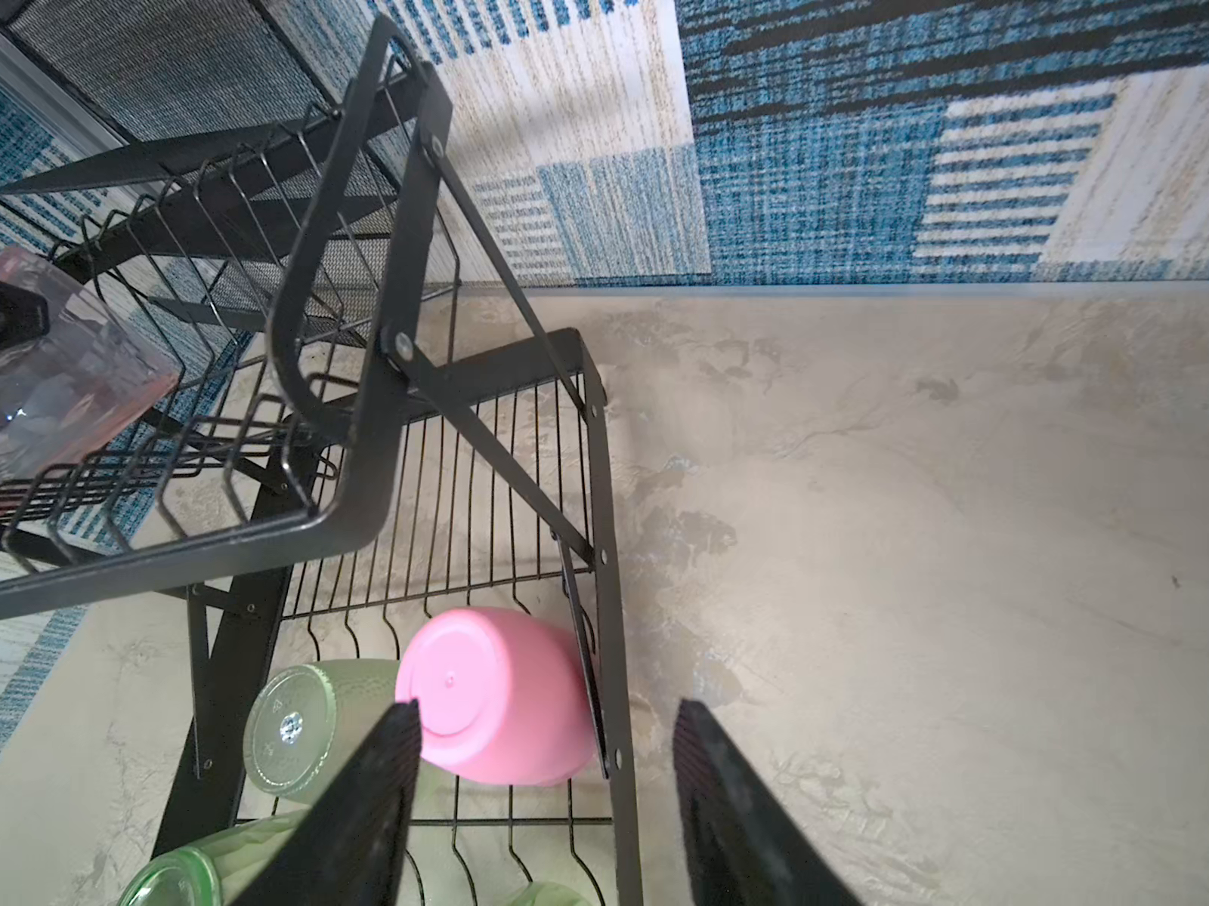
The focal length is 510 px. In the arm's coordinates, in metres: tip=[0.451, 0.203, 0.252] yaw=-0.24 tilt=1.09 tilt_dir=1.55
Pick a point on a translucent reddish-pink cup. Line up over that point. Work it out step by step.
Translucent reddish-pink cup: pixel (26, 383)
Spot straight below the gripper: (706, 777)
Error right in the picture ≈ -0.235 m
Error up in the picture ≈ 0.138 m
Picture right, in the arm's axes = (cos(yaw), sin(yaw)) = (cos(-0.24), sin(-0.24)) = (0.971, -0.238)
Picture up, in the arm's axes = (-sin(yaw), cos(yaw)) = (0.238, 0.971)
Move = error right × picture right + error up × picture up = -0.235 × (0.971, -0.238) + 0.138 × (0.238, 0.971) = (-0.195, 0.190) m
Target = tip + move = (0.451, 0.203) + (-0.195, 0.190) = (0.256, 0.393) m
Distance to move = √((-0.195)² + 0.190²) = 0.272 m
Lined up before the move (within 0.02 m)? 0.272 ≥ 0.02, so no
